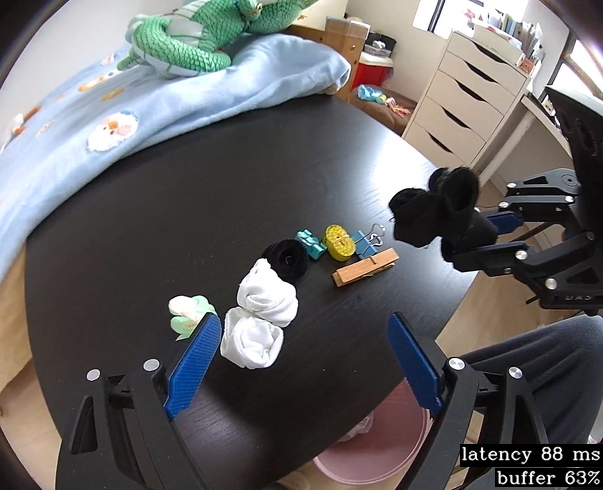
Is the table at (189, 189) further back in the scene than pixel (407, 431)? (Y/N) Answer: N
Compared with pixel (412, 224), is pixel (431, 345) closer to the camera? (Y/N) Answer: Y
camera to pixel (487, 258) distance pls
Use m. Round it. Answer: 0.11
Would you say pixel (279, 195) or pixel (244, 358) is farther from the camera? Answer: pixel (279, 195)
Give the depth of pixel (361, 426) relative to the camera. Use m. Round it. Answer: 0.41
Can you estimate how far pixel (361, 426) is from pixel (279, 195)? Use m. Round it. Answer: 0.50
